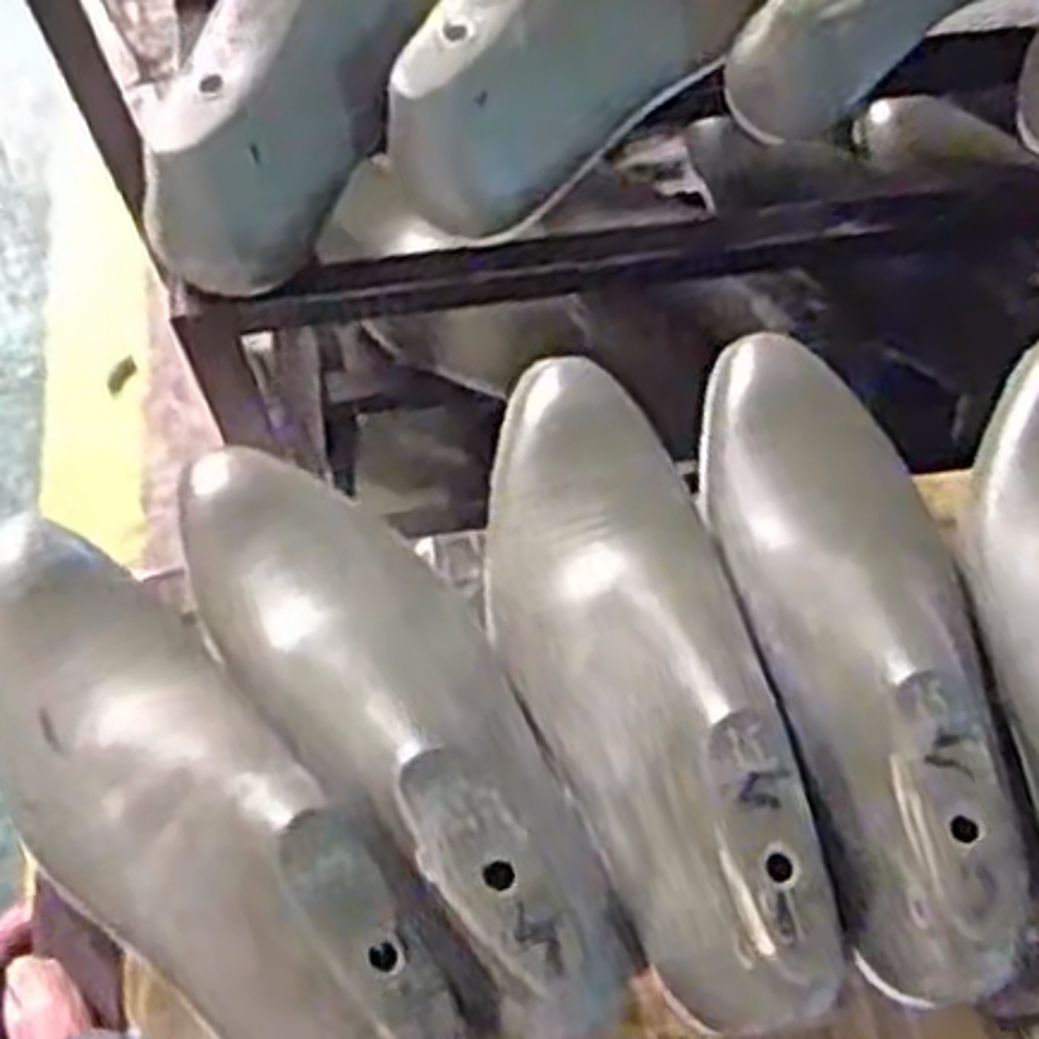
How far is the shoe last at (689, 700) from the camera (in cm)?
49.6
